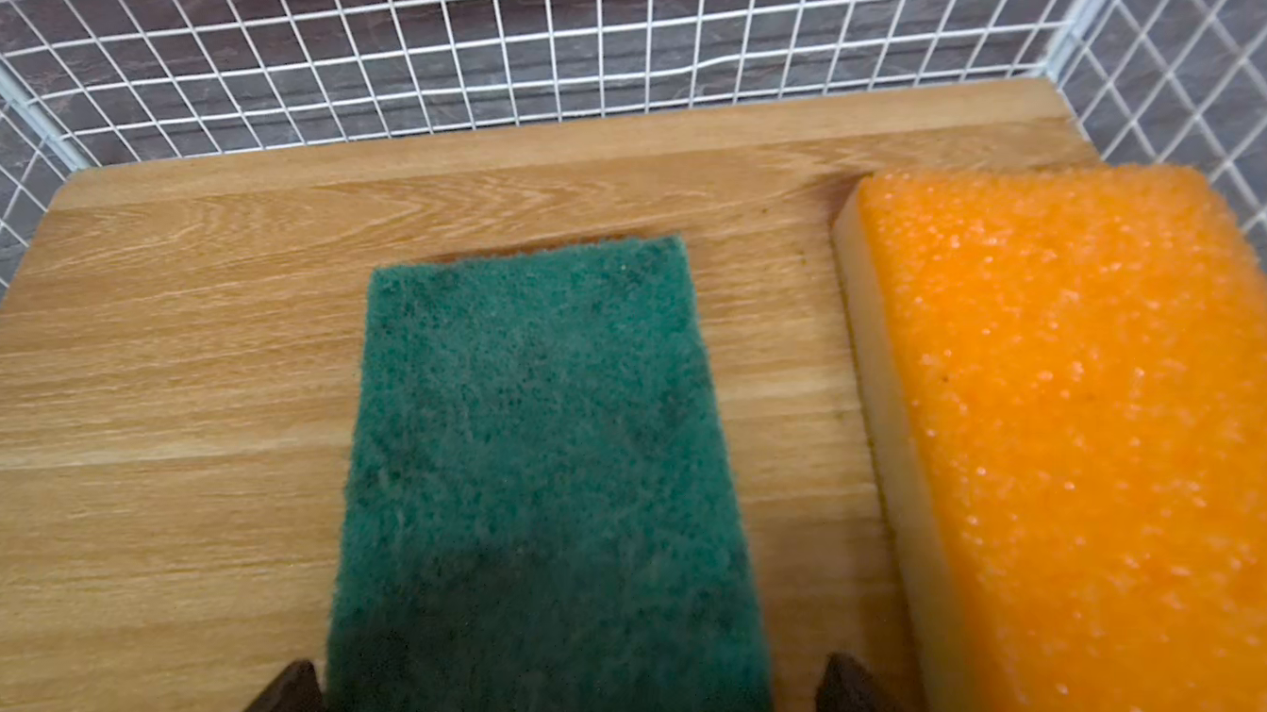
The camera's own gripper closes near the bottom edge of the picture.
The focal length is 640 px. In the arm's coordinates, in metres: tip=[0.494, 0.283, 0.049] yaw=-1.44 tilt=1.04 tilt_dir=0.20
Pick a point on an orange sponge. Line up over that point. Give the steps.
Orange sponge: pixel (1196, 637)
Spot straight below the gripper: (553, 694)
Offset right in the picture: about 0.094 m
Offset up in the picture: about 0.006 m
Picture right, in the arm's axes = (cos(yaw), sin(yaw)) = (cos(-1.44), sin(-1.44)) = (0.130, -0.991)
Picture up, in the arm's axes = (-sin(yaw), cos(yaw)) = (0.991, 0.130)
Move = offset right * picture right + offset up * picture up = 0.094 * (0.130, -0.991) + 0.006 * (0.991, 0.130) = (0.018, -0.092) m
New position = tip + move = (0.494, 0.283) + (0.018, -0.092) = (0.512, 0.191) m
Distance to move = sqrt(0.018^2 + (-0.092)^2) = 0.094 m
Already lined up (within 0.02 m)? 0.094 >= 0.02, so no
